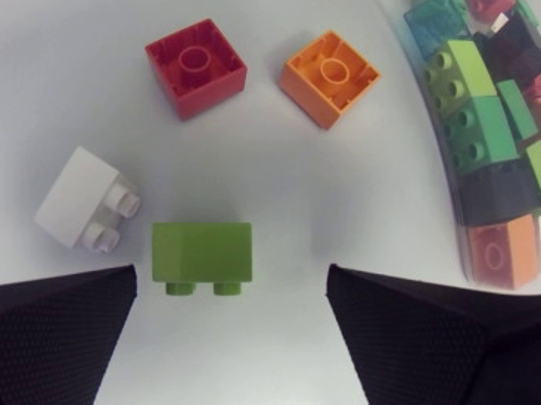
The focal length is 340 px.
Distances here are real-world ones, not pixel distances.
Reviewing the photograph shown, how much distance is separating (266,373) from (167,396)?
0.043m

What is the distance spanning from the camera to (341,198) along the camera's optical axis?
0.479 feet

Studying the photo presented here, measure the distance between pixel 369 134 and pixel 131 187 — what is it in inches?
4.31

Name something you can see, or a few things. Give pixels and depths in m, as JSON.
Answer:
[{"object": "white brick", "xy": [84, 198], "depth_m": 0.099}, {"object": "small orange brick", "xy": [327, 78], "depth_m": 0.132}, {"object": "green brick", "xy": [202, 252], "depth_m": 0.102}, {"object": "red brick", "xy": [195, 65], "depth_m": 0.133}]

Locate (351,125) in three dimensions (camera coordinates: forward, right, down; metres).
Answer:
(0.153, 0.039, -0.036)

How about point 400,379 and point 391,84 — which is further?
point 391,84

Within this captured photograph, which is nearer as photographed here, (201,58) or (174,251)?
(174,251)

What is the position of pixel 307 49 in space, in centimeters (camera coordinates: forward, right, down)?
(13.2, 1.7, -6.5)

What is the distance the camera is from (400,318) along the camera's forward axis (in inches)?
2.92

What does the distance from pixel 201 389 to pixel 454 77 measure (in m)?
0.178

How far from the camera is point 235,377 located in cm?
12.5

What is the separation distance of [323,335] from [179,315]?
0.061 metres

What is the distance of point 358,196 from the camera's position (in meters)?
0.147

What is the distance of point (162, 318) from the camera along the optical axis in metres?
0.125

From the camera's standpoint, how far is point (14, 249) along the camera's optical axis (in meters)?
0.118

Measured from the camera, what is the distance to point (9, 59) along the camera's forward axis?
0.132 metres

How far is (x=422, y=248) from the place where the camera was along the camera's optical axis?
5.83 inches

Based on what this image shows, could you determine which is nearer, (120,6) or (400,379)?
(400,379)
